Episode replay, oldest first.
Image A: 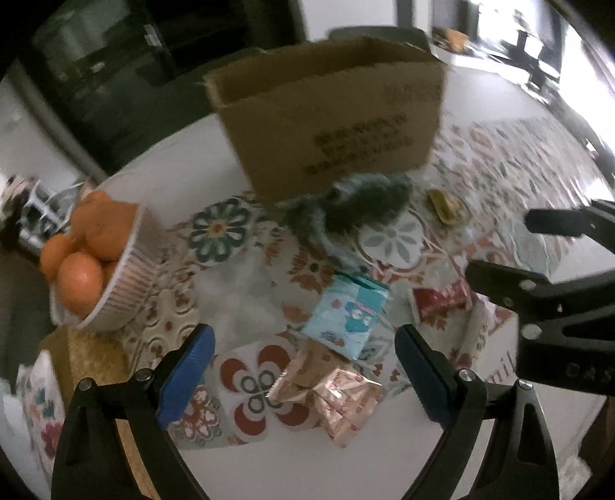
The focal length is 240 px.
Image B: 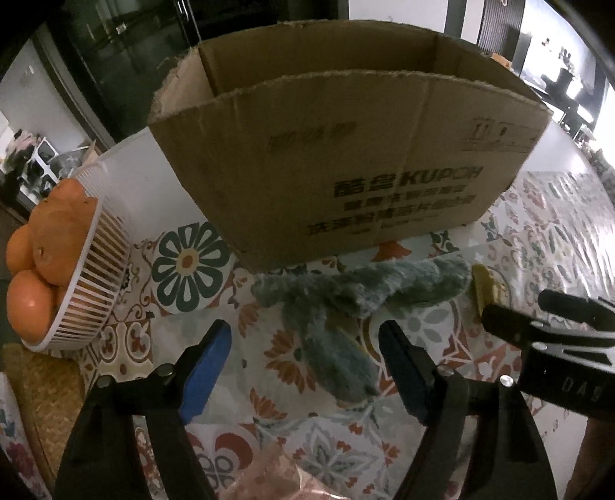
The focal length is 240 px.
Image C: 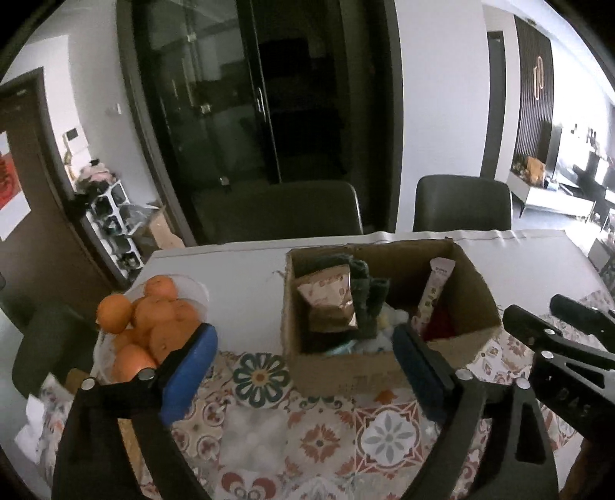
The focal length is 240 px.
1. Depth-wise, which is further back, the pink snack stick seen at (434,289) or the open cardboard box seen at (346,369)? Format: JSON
{"result": "pink snack stick"}
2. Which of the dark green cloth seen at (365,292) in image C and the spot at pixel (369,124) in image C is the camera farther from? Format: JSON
{"result": "spot at pixel (369,124) in image C"}
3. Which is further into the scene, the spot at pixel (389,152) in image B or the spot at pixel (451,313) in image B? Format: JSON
{"result": "spot at pixel (451,313) in image B"}
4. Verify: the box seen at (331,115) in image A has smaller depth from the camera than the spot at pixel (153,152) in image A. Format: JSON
{"result": true}
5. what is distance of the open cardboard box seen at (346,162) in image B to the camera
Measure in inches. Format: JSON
{"result_in": 3.9}
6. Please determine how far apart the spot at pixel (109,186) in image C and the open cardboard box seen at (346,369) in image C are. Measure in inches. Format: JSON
{"result_in": 70.2}
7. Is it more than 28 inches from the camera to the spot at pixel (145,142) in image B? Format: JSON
{"result": false}
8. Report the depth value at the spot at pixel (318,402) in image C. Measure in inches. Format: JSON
{"result_in": 11.6}
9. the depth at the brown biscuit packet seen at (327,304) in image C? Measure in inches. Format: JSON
{"result_in": 10.0}
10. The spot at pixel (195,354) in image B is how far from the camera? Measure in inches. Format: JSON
{"result_in": 3.3}
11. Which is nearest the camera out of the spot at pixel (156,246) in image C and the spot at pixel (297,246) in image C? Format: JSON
{"result": "spot at pixel (297,246) in image C"}
